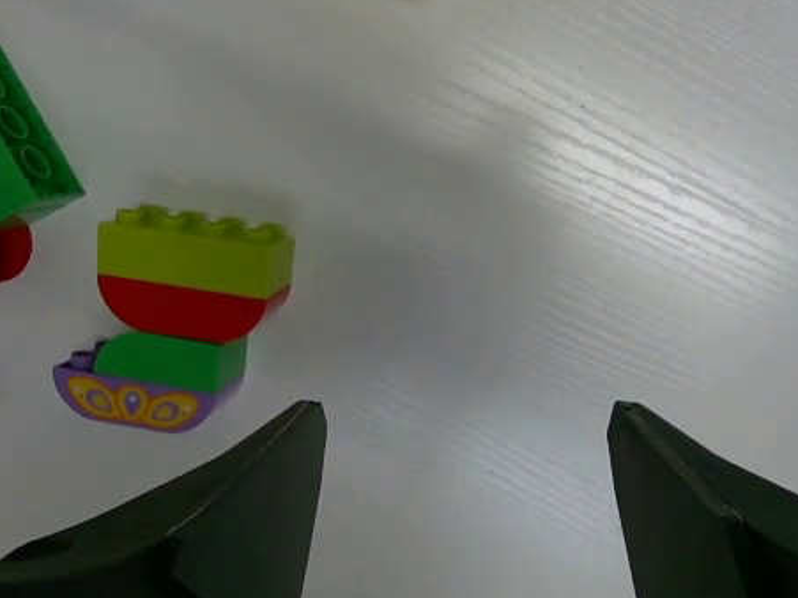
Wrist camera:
the yellow-green brick at (153, 245) maximum length = 6.8 centimetres
